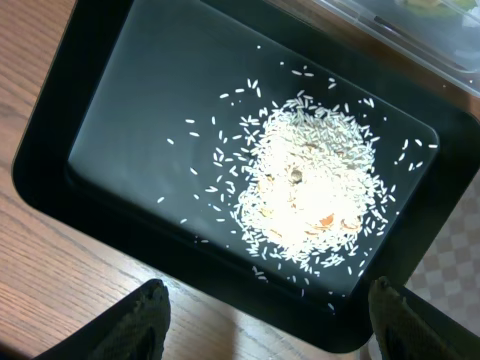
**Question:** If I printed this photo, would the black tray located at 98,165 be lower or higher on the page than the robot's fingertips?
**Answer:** higher

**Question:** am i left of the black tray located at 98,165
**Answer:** no

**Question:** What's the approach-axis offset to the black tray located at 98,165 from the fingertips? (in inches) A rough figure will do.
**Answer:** 6 inches

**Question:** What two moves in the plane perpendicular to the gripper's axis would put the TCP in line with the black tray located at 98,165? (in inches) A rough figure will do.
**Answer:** 5 inches left, 1 inch down

